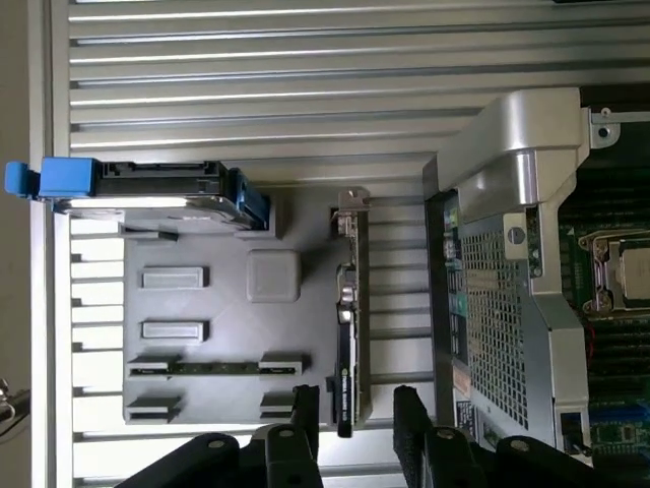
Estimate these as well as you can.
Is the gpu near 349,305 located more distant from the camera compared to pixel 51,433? nope
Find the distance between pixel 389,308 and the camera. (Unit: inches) 14.3
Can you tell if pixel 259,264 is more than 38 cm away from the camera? nope
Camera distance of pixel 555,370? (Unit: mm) 188
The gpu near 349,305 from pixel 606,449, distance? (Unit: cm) 26.2
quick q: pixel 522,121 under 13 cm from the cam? nope
